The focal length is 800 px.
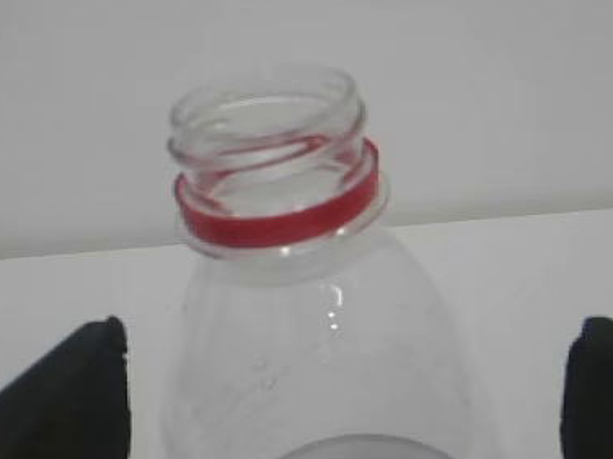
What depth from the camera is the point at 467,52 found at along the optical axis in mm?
450

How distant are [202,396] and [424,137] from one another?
203 millimetres

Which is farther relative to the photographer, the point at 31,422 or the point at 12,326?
the point at 12,326

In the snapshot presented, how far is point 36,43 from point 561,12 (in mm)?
300

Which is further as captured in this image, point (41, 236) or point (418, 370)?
point (41, 236)

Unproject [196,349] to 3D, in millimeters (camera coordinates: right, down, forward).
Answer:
(-57, 62, 428)

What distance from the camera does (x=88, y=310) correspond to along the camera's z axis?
47.5 centimetres

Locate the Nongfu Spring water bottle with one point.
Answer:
(312, 358)

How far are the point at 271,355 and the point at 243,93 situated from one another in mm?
160

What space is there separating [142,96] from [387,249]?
173mm

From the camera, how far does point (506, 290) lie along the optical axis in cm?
42.5

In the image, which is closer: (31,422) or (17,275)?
(31,422)

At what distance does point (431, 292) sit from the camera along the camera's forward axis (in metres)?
0.43

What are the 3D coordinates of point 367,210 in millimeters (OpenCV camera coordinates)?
(39, -12, 510)

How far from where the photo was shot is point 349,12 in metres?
0.44

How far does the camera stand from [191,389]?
0.40 metres

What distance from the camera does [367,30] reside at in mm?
447

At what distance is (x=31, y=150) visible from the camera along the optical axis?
51.1 cm
